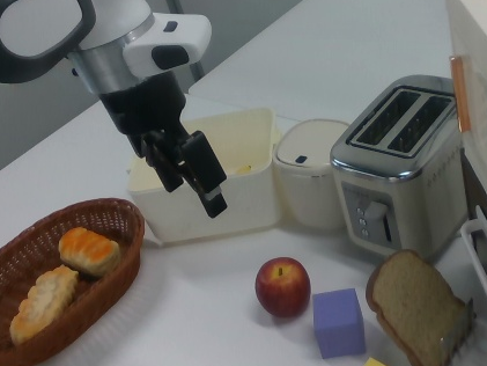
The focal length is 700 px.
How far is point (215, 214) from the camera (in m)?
0.726
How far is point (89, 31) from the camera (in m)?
0.614
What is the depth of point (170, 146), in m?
0.692
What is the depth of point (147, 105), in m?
0.668
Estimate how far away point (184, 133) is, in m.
0.695
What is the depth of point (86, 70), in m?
0.643
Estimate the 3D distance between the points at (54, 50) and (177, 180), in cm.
27.1
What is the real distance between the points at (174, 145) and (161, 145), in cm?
2.3
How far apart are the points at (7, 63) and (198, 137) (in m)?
0.192
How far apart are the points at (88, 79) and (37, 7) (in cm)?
11.1
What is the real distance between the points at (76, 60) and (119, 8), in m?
0.065
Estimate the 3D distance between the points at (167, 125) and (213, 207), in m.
0.100
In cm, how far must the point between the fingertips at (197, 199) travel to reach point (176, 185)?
4.4
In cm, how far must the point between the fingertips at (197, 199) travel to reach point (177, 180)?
4.5
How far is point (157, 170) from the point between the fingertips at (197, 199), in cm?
5.6
